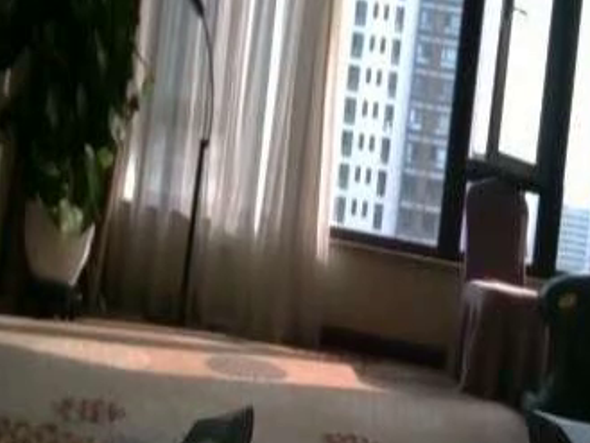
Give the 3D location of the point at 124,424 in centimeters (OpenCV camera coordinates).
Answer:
(-48.1, 43.4, 172.2)

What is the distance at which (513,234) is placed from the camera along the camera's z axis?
327.8 cm

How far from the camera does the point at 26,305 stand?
114.28 inches

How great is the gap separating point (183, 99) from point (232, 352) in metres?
1.307

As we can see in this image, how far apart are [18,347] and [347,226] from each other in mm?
1916

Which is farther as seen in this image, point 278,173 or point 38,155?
point 278,173

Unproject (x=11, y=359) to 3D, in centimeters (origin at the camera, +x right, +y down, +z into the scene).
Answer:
(-97.2, 35.9, 213.2)

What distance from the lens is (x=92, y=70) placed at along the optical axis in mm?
2875

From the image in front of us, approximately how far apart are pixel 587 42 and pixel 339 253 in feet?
6.101

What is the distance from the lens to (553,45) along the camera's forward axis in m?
3.478

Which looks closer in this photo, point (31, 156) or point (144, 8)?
point (31, 156)

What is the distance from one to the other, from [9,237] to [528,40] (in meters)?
3.094

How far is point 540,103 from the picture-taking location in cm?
347.1

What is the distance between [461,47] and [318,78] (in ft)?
3.069

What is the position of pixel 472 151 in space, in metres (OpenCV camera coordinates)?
(1.107, -0.329, 3.542)

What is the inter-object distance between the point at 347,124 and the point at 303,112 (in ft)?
1.115

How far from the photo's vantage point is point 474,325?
9.506 feet

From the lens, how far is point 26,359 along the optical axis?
7.080 feet

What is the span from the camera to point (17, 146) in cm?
325.0

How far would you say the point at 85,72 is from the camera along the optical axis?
2.854 m

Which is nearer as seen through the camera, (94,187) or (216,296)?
(94,187)
